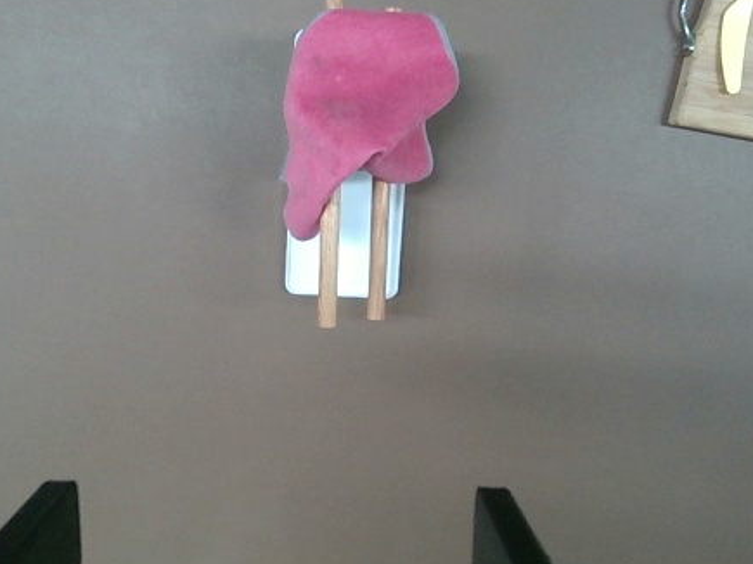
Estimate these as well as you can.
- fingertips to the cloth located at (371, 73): 0.378 meters.
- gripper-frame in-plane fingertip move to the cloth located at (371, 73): Right 0.046 meters, up 0.176 meters.
